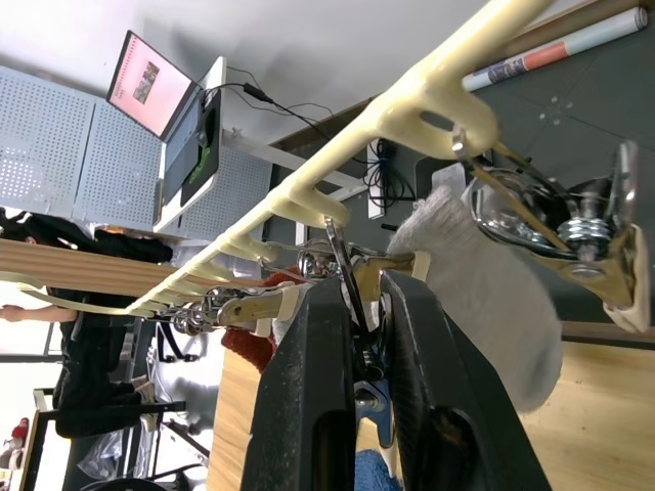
Report the depth value at the metal clip located at 348,271. Answer in centimeters. Number only. 9.6
the camera and the spot at pixel 94,153 less than 240 centimeters apart? Return a boolean. True
How far is the spot at pixel 484,388 from me, looking through this camera? Answer in centimeters. Number only. 6.5
What is the Euclidean distance between the metal clip located at 348,271 and the spot at pixel 94,153? Answer in centimeters. Number only. 175.5
From the camera, how far is the spot at pixel 234,470? Answer in centimeters. Number only. 61.6
